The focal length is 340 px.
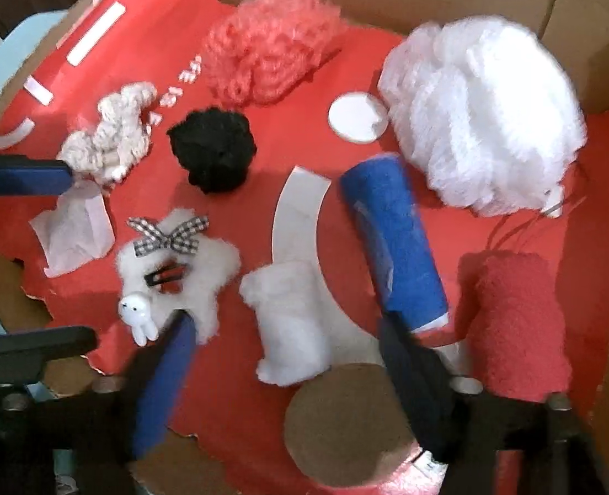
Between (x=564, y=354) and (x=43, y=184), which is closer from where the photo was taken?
(x=564, y=354)

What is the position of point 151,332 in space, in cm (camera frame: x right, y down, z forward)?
(-6.5, 3.7, 13.2)

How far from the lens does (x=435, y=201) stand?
15.1 cm

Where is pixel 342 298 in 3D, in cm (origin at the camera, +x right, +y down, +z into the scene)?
(1.6, 2.2, 14.2)

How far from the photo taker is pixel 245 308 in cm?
14.5

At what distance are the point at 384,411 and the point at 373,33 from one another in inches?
8.38

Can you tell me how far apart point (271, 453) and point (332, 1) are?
256 mm

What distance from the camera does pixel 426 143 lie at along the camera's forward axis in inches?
4.88

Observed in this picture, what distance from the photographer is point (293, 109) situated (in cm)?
17.4

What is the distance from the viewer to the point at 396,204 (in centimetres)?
13.4

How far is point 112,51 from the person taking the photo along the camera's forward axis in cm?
18.3

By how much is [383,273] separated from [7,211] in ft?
0.769

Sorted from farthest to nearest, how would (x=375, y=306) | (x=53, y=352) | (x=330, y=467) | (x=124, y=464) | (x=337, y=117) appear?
(x=337, y=117), (x=375, y=306), (x=330, y=467), (x=53, y=352), (x=124, y=464)

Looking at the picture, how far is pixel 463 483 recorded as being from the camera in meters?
0.048

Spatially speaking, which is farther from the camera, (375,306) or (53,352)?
(375,306)

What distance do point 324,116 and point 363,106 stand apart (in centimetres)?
2.2

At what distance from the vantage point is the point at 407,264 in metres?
0.127

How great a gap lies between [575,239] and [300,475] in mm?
170

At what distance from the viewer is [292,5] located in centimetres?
13.8

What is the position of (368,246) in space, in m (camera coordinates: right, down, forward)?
(0.027, 0.000, 0.141)

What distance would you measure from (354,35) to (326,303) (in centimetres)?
16.9

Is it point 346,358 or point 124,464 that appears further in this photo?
point 346,358

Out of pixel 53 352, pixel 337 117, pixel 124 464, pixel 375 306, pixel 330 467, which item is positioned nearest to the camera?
pixel 124 464
